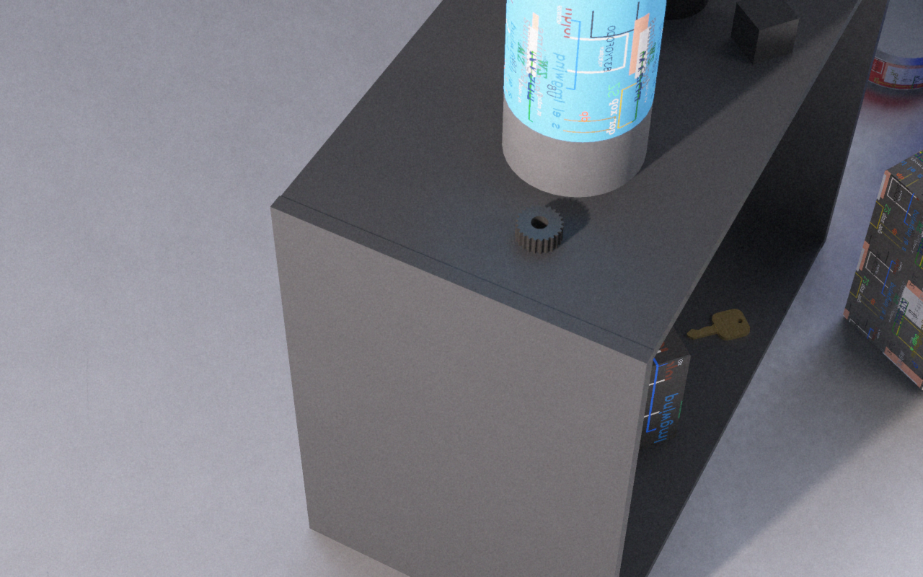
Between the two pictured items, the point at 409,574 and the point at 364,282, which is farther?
the point at 409,574

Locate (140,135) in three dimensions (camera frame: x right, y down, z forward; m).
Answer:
(-0.254, -0.120, 1.310)

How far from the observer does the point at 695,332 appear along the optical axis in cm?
117.2

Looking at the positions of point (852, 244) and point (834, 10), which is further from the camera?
point (852, 244)

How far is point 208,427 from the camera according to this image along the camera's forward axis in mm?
1132

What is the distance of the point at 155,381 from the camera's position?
115.7 cm

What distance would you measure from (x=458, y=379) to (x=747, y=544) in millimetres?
302

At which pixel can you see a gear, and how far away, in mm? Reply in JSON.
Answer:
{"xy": [539, 229], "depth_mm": 821}

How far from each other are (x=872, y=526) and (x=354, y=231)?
44.9 cm

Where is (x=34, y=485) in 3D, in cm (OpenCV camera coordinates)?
(-28.3, 13.1, 110.1)

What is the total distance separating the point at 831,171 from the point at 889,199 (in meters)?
0.094

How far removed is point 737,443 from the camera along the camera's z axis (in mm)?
1126

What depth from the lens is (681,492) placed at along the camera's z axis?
1.090 meters

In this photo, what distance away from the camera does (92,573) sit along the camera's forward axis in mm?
1060

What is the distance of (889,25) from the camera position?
4.414 feet

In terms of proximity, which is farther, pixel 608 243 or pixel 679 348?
pixel 679 348

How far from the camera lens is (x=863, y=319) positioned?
1.177m

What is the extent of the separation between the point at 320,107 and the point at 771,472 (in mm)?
472
